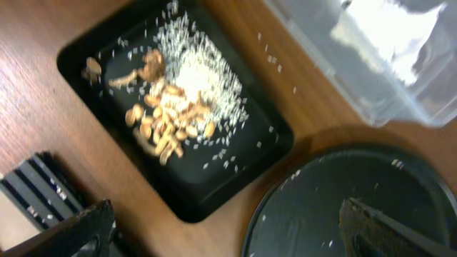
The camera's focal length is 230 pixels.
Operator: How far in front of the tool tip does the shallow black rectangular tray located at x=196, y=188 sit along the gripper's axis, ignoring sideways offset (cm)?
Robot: Around 18.8 cm forward.
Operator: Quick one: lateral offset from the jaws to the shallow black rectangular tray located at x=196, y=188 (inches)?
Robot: For the shallow black rectangular tray located at x=196, y=188: 1.8 in left.
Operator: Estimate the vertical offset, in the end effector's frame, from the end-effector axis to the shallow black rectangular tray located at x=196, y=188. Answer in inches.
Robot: For the arm to point straight at the shallow black rectangular tray located at x=196, y=188, its up/down shift in the tool frame is 5.9 in down.
